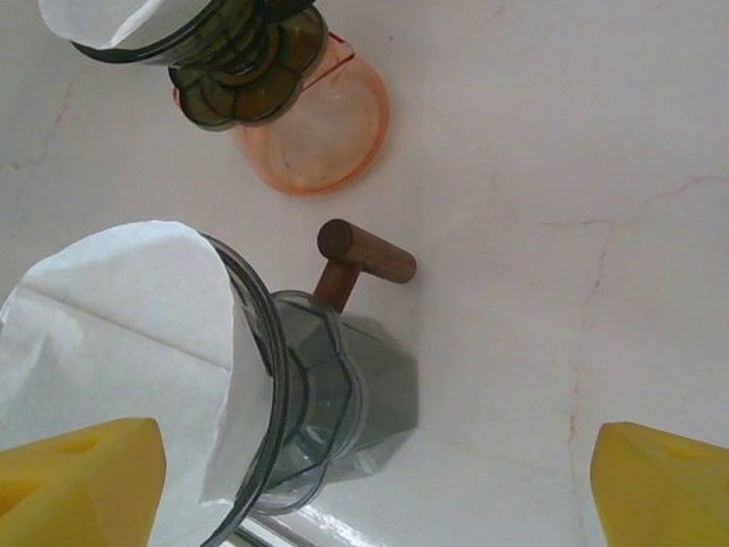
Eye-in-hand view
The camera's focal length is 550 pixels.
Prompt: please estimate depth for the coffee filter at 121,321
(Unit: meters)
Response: Depth: 0.180 meters.

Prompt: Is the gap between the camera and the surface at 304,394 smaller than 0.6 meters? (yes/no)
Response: yes

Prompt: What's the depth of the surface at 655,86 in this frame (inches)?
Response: That's 12.1 inches.

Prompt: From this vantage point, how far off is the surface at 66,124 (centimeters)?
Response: About 47.7 centimeters.

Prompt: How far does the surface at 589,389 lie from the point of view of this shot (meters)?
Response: Estimated at 0.284 meters.

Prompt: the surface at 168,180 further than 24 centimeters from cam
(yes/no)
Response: yes

